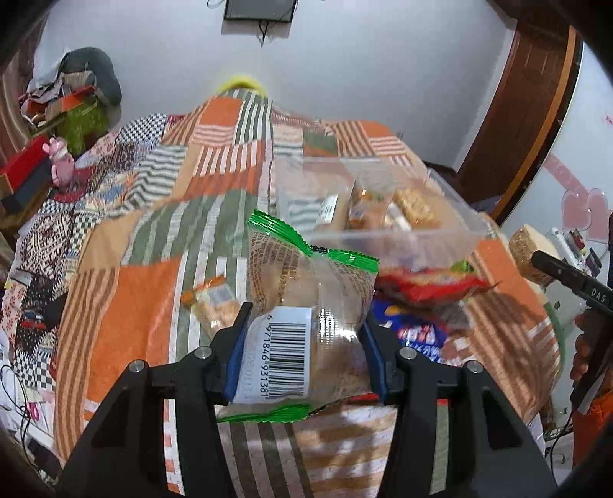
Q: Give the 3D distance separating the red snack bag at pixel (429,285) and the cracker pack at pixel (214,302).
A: approx 18.3 centimetres
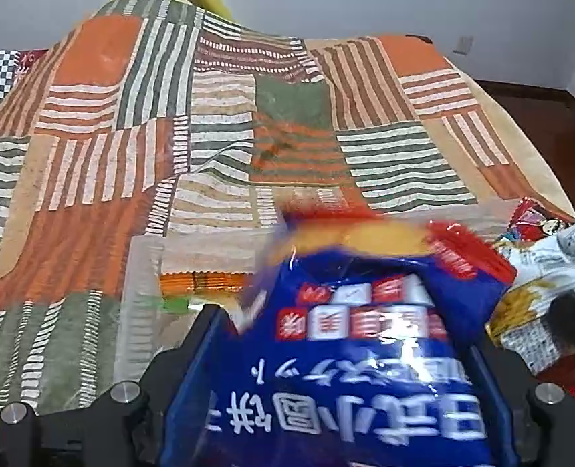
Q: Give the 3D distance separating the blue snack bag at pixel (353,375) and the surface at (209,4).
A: approx 147.0 centimetres
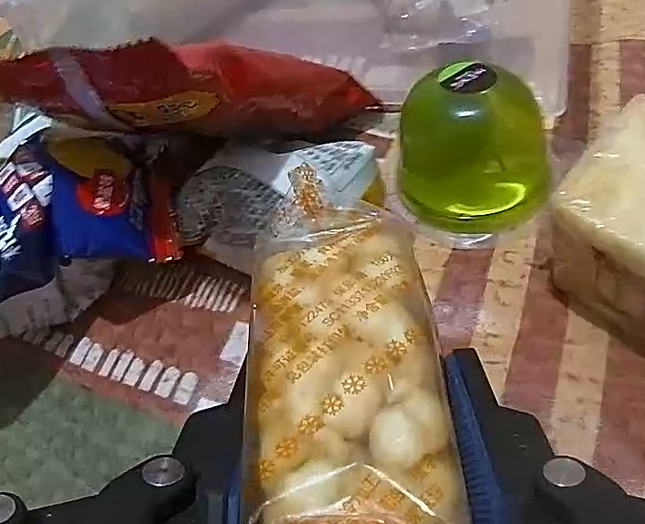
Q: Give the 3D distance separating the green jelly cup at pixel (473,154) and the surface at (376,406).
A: approx 8.7 centimetres
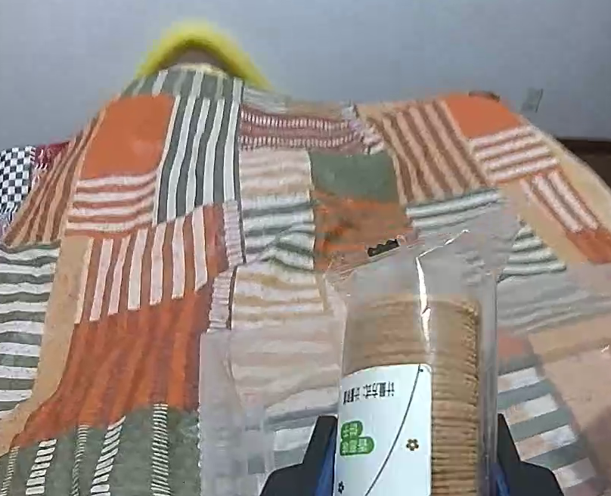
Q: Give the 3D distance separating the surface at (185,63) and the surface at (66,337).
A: approx 113.5 centimetres
